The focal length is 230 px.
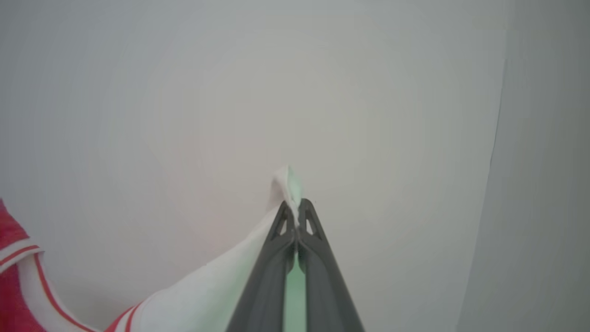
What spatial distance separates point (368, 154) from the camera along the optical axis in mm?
376
